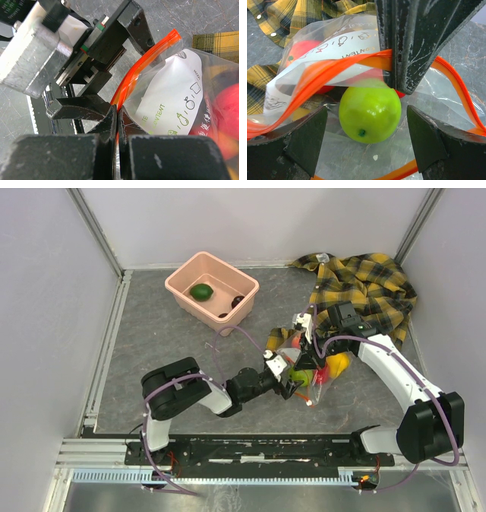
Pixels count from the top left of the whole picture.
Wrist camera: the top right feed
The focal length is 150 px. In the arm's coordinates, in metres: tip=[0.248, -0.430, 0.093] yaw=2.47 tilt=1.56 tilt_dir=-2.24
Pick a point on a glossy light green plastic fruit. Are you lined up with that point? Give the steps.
Glossy light green plastic fruit: pixel (370, 107)
Where the gripper would land, going straight down: (366, 108)
Gap right in the picture ≈ 0.004 m
Gap up in the picture ≈ 0.003 m
Picture right, in the arm's axes = (cos(yaw), sin(yaw)) = (cos(2.47), sin(2.47)) = (-0.783, 0.622)
Picture up, in the arm's axes = (-sin(yaw), cos(yaw)) = (-0.622, -0.783)
Move = gap right × picture right + gap up × picture up = 0.004 × (-0.783, 0.622) + 0.003 × (-0.622, -0.783) = (-0.005, 0.000) m
Target = tip + move = (0.248, -0.430) + (-0.005, 0.000) = (0.243, -0.430) m
Distance to move = √((-0.005)² + 0.000²) = 0.005 m
Lined up (within 0.02 m)? 0.005 < 0.02, so yes
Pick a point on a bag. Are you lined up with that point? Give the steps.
Bag: pixel (340, 45)
Where the gripper would land, going straight down: (366, 108)
Gap right in the picture ≈ -0.019 m
Gap up in the picture ≈ 0.013 m
Picture right, in the arm's axes = (cos(yaw), sin(yaw)) = (cos(2.47), sin(2.47)) = (-0.783, 0.622)
Picture up, in the arm's axes = (-sin(yaw), cos(yaw)) = (-0.622, -0.783)
Move = gap right × picture right + gap up × picture up = -0.019 × (-0.783, 0.622) + 0.013 × (-0.622, -0.783) = (0.007, -0.022) m
Target = tip + move = (0.248, -0.430) + (0.007, -0.022) = (0.255, -0.452) m
Distance to move = √(0.007² + (-0.022)²) = 0.023 m
Lined up (within 0.02 m)? 0.023 ≥ 0.02, so no
